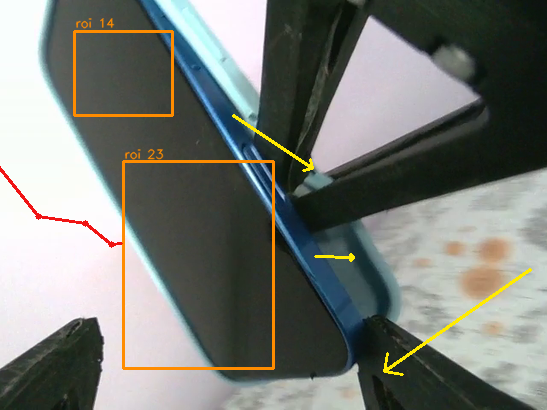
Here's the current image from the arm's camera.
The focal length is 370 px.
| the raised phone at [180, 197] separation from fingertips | 4.5 cm |
